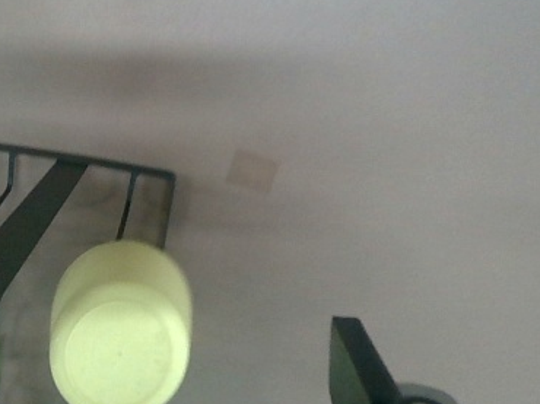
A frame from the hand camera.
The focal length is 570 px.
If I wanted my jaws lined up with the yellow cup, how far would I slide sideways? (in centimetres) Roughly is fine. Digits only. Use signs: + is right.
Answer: -2
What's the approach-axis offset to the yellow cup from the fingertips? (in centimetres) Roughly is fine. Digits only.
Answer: 6
